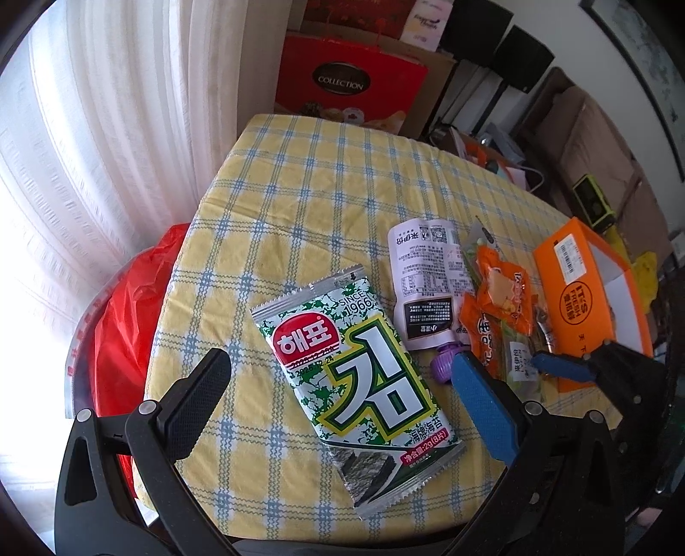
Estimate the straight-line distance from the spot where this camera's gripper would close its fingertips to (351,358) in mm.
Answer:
22

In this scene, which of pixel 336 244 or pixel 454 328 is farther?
pixel 336 244

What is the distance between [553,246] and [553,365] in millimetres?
150

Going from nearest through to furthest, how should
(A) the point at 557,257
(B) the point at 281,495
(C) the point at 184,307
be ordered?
1. (B) the point at 281,495
2. (C) the point at 184,307
3. (A) the point at 557,257

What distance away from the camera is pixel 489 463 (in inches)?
5.26

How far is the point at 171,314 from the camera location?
147 mm

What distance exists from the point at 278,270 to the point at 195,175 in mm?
214

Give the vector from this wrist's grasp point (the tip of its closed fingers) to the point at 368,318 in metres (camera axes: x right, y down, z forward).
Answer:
(0.017, -0.009, 0.028)

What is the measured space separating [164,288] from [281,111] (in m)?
0.45

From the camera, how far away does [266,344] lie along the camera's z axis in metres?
0.15

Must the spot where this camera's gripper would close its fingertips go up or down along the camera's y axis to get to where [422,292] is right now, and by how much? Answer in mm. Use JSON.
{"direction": "up", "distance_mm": 24}

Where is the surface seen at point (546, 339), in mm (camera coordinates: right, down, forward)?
(186, 58, 179)

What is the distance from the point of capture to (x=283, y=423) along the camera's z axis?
0.432 ft

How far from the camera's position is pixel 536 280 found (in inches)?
9.49

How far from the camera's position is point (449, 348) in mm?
158

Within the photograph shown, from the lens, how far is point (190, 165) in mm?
263

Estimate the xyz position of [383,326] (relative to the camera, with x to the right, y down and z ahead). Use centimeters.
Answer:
(2.7, 3.1, 15.7)

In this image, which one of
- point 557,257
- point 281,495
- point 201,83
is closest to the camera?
point 281,495

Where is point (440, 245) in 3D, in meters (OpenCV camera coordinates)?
(0.074, -0.022, 0.184)

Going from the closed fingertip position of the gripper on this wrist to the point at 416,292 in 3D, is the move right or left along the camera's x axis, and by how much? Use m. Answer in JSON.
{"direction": "right", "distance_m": 0.051}

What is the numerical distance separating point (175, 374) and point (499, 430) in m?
0.17

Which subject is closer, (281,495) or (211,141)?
(281,495)

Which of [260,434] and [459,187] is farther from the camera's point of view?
[459,187]

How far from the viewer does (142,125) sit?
6.94 inches

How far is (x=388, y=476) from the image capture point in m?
0.12

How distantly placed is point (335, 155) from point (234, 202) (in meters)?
0.12
